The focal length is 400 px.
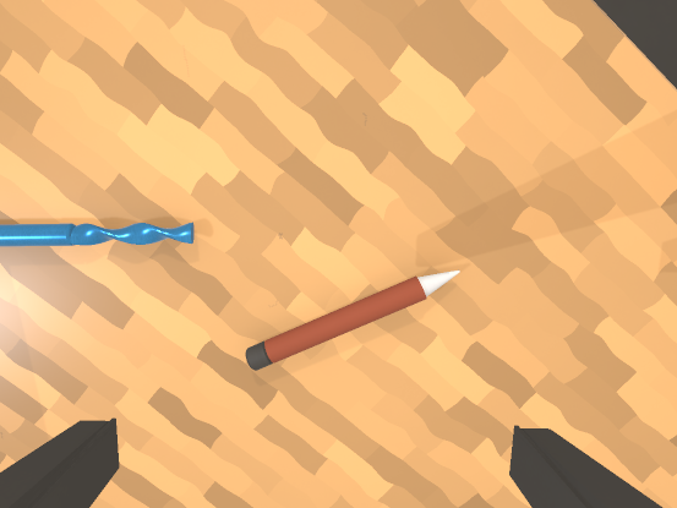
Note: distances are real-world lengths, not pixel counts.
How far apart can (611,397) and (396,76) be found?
168mm

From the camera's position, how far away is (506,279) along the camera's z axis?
0.17m

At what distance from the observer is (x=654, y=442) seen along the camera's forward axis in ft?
0.63

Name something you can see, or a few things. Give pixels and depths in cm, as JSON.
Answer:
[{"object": "pen", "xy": [344, 320], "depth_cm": 16.5}]

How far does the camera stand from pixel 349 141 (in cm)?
16.2

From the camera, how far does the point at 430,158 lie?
0.541 ft

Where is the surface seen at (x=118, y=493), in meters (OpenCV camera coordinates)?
(-0.107, 0.116, 0.186)

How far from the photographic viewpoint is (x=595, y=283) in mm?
177

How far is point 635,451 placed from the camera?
19.2 centimetres

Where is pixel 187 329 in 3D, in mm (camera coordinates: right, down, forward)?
(-67, 33, 173)

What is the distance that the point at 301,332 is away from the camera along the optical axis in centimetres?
16.6

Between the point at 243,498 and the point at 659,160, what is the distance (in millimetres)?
233

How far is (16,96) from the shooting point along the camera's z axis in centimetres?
15.4

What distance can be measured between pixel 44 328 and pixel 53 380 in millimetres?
25
